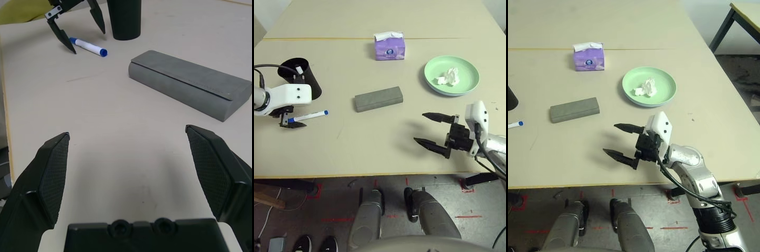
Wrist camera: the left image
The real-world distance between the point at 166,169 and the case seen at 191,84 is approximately 11.5 centimeters.
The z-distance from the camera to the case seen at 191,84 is 25.7 centimeters.
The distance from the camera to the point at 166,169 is 20.4 centimeters.
